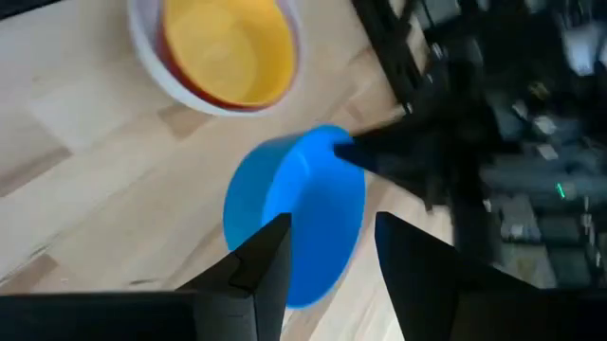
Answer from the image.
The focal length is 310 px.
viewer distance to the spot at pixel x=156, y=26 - 222mm.
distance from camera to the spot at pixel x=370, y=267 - 456mm.
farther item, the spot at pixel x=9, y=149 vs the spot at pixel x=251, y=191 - The spot at pixel x=9, y=149.
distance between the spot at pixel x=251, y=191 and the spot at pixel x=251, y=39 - 206mm.
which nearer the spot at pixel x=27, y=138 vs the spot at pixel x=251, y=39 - The spot at pixel x=27, y=138.
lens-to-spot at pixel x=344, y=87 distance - 450mm.
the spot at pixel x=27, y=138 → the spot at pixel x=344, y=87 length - 358mm.
